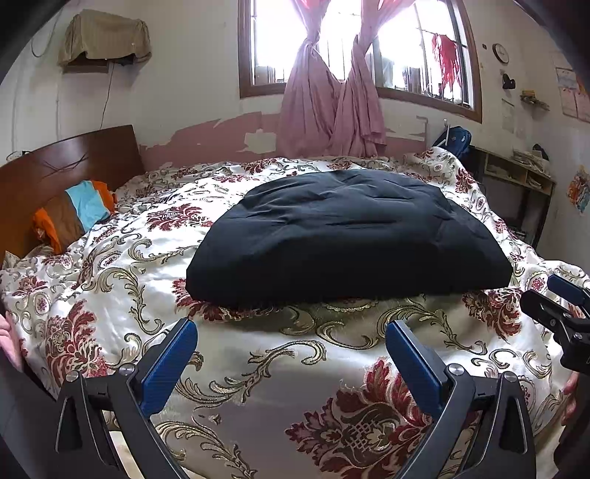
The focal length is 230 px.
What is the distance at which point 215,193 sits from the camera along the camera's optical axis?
0.669m

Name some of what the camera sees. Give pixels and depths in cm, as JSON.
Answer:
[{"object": "bed", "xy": [295, 369], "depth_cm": 20.3}, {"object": "folded black garment", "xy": [347, 236], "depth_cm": 25.9}]

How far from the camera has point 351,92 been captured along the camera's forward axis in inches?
42.41

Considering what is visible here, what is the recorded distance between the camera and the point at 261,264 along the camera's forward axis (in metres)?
0.262

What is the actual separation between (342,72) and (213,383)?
1630 millimetres

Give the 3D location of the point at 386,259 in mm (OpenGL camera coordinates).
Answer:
(113, -2, -253)

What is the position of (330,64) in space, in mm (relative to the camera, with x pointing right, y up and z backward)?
(250, 1238, -1051)

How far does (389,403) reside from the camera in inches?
6.60

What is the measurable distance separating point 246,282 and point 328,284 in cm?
9.6

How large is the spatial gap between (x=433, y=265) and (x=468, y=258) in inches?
2.78

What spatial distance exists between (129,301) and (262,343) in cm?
25.3

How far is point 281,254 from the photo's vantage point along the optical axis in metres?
0.263

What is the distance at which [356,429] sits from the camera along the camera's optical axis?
6.42 inches

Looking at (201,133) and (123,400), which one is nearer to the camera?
(123,400)

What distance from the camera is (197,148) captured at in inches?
53.74

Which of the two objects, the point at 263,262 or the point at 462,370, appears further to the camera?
the point at 263,262

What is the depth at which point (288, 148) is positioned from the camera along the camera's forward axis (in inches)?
51.84

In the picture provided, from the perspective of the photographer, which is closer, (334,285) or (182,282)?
(334,285)
